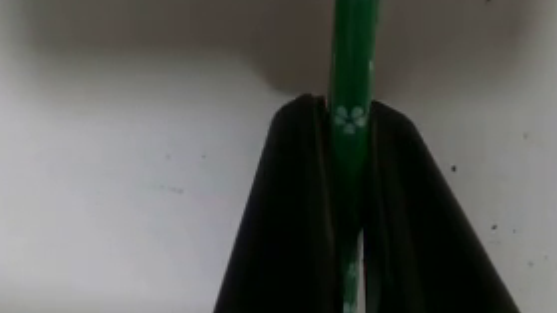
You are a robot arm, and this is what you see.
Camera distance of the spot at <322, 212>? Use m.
Maybe 0.100 m.
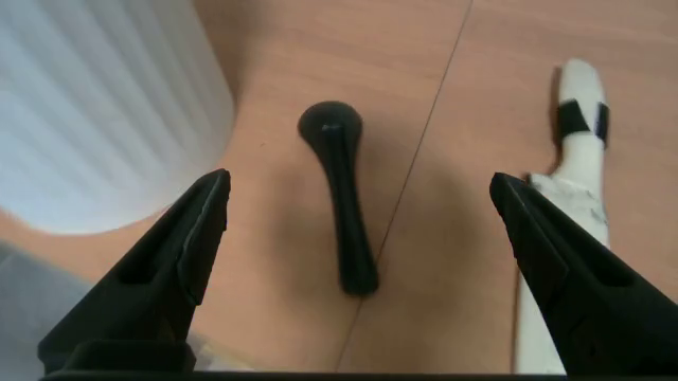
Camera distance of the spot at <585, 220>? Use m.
Maybe 0.250 m.
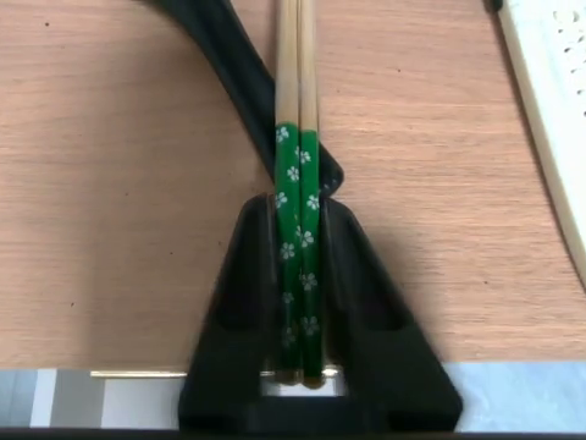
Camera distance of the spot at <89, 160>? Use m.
Maybe 0.148 m.
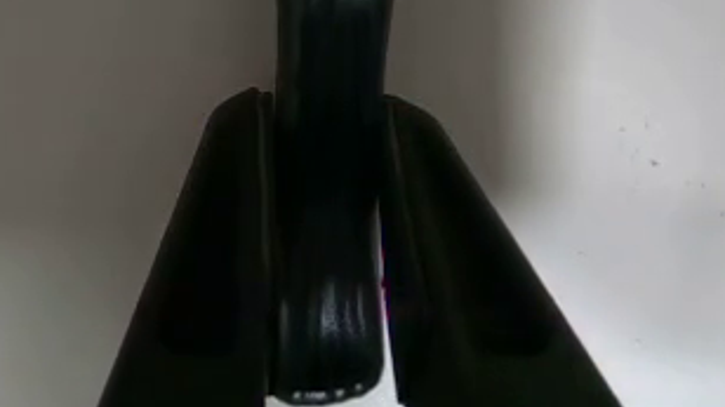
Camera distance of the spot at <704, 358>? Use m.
Maybe 0.173 m.
